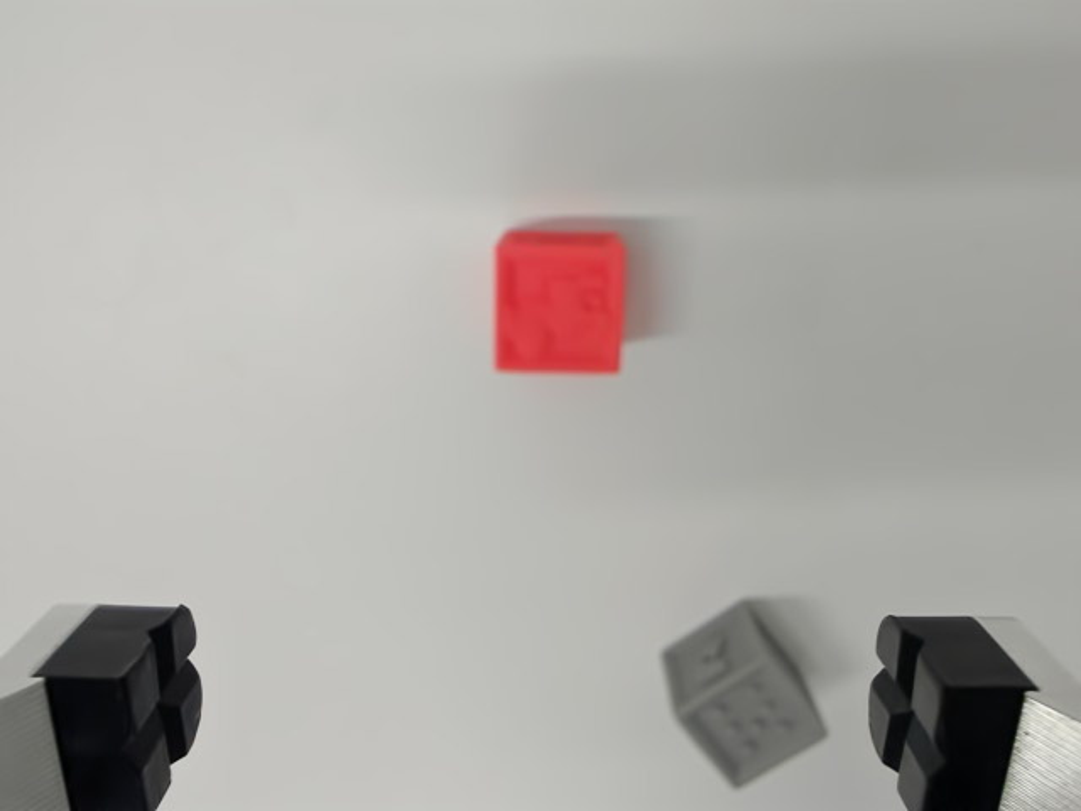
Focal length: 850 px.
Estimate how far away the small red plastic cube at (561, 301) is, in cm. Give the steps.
Real size ~ 5.2 cm
Opposite edges: (497, 300), (622, 303)
Apparent size = sqrt((622 - 497)**2 + (303 - 300)**2) = 125 px
Distance = focal length * real size / apparent size = 850 * 5.2 / 125 = 35.4 cm
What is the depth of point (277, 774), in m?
0.487
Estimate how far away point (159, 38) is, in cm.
37.9
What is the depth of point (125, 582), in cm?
45.4
